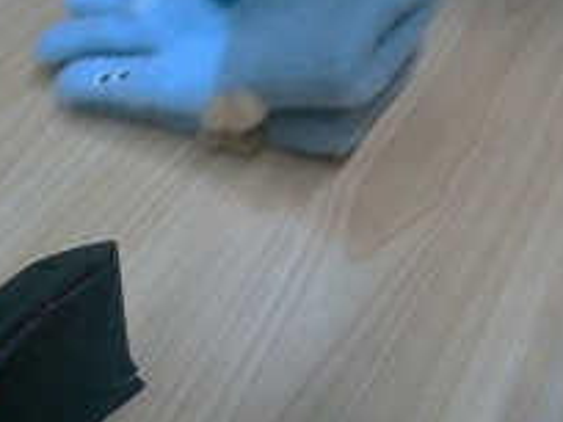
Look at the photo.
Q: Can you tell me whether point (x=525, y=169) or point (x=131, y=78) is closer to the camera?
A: point (x=525, y=169)
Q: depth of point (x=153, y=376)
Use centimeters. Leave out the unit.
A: 13.8
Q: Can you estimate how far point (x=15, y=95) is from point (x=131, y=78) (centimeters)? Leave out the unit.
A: 5.0
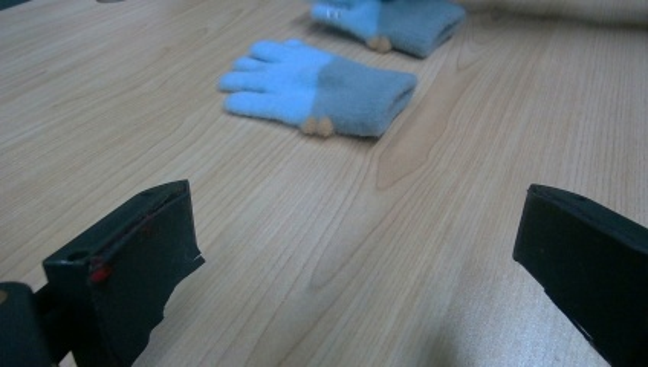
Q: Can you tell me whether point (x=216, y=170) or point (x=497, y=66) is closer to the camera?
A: point (x=216, y=170)
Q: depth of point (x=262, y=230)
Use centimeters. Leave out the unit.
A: 15.0
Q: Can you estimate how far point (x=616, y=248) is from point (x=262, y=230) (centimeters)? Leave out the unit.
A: 12.1
